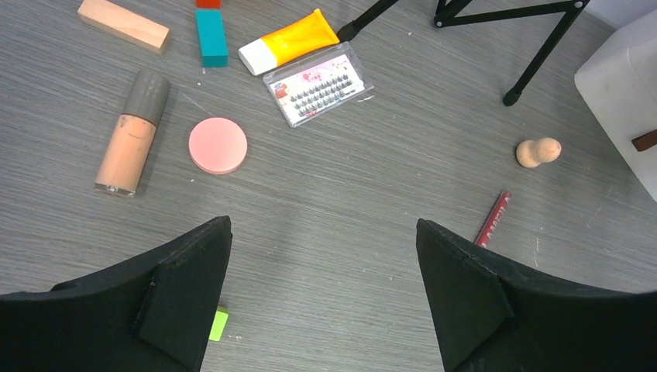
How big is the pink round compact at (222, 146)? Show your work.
Actual span ~ 5.3 cm
Endpoints: (189, 146), (246, 146)
Apparent span = 246 - 189 = 57 px
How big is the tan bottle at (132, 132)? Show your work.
Actual span ~ 11.7 cm
Endpoints: (112, 193), (154, 71)
Apparent span = sqrt((154 - 112)**2 + (193 - 71)**2) = 129 px
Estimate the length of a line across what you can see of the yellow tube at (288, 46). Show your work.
Actual span ~ 3.4 cm
Endpoints: (279, 29), (294, 58)
Apparent span = sqrt((294 - 279)**2 + (58 - 29)**2) = 33 px
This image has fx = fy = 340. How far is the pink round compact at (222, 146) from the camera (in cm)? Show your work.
Distance from the camera = focal length * actual span / apparent span = 340 * 5.3 / 57 = 31.6 cm
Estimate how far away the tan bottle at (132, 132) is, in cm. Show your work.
Distance from the camera = focal length * actual span / apparent span = 340 * 11.7 / 129 = 30.8 cm
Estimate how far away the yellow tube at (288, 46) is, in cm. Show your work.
Distance from the camera = focal length * actual span / apparent span = 340 * 3.4 / 33 = 35.0 cm
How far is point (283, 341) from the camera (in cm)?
33.1
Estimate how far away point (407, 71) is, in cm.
43.4
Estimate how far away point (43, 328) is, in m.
0.05
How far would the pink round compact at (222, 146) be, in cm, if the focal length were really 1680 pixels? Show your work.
Distance from the camera = focal length * actual span / apparent span = 1680 * 5.3 / 57 = 156.2 cm
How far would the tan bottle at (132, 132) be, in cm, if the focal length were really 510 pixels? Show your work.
Distance from the camera = focal length * actual span / apparent span = 510 * 11.7 / 129 = 46.3 cm
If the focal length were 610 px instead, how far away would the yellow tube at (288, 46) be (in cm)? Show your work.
Distance from the camera = focal length * actual span / apparent span = 610 * 3.4 / 33 = 62.8 cm
